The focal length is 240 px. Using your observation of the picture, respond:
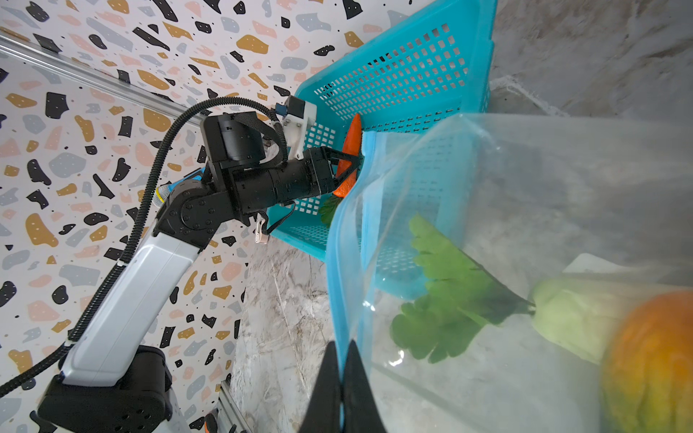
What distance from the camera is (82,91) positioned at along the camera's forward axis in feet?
1.942

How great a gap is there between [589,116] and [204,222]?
0.394m

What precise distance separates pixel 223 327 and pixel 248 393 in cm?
22.8

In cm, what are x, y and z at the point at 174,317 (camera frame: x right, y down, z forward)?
(-47.3, 27.4, 68.7)

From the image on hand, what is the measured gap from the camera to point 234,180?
0.305 m

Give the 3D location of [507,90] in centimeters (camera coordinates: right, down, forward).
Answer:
(18.4, -12.8, 26.8)

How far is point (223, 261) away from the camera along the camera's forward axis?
772 millimetres

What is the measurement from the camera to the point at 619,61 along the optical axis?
0.204 m

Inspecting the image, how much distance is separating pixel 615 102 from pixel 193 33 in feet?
2.026

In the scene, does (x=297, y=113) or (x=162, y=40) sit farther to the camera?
(x=162, y=40)

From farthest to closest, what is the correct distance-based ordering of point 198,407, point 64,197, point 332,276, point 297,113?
point 198,407
point 64,197
point 297,113
point 332,276

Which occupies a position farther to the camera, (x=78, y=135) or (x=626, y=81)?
(x=78, y=135)

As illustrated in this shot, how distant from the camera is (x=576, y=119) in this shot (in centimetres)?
21.1

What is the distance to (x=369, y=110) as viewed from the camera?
402 mm

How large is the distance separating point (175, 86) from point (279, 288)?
547mm

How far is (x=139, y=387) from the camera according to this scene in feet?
0.965

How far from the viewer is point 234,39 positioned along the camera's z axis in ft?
1.520

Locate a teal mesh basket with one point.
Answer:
(393, 82)
